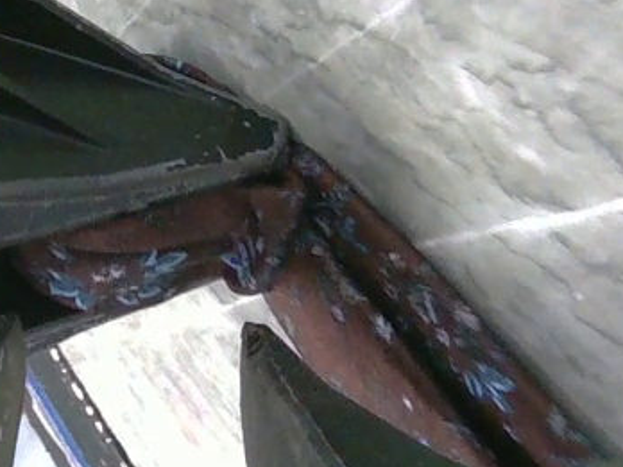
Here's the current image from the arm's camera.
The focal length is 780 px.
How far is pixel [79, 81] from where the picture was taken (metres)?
I'd estimate 0.150 m.
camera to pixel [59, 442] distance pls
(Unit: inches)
Pixel [59, 442] sits about 16.1 in away.
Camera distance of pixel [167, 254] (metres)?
It's about 0.162 m away.
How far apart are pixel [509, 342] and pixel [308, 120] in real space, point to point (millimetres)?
Approximately 56 mm.
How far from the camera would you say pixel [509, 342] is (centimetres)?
The depth is 14.3 cm.
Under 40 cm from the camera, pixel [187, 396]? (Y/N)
Y
